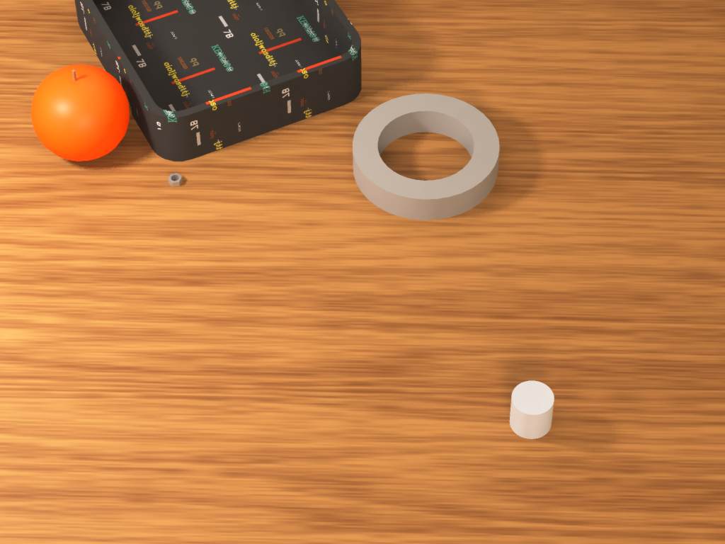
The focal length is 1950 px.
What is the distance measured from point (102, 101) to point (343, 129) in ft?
0.651

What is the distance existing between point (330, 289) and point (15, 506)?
0.948 feet

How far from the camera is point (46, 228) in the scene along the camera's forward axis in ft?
4.968

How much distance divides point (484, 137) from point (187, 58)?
0.270m

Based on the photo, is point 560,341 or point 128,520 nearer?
point 128,520

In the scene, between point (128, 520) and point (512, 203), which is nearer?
point (128, 520)

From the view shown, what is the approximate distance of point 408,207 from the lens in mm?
1508

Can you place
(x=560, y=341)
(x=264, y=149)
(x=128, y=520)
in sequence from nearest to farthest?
(x=128, y=520) → (x=560, y=341) → (x=264, y=149)

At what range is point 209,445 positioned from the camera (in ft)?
4.526

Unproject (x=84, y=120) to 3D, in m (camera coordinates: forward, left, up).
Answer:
(1.509, 0.215, 0.117)

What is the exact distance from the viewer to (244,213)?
4.995 feet

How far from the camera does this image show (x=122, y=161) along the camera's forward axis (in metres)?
1.560

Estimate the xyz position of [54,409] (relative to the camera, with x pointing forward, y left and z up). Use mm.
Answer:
(1402, 221, -98)

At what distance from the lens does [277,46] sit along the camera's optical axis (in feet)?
5.382

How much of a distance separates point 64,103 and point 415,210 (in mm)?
283

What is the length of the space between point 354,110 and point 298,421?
1.036 ft

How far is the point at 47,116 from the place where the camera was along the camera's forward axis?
1514 mm

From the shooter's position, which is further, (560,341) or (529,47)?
(529,47)

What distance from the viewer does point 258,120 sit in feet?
5.134

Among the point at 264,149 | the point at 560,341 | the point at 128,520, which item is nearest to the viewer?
the point at 128,520

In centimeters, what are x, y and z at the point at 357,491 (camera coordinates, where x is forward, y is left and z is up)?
(135.3, 0.3, -15.2)

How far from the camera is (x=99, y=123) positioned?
1.514 metres

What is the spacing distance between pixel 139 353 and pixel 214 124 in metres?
0.214
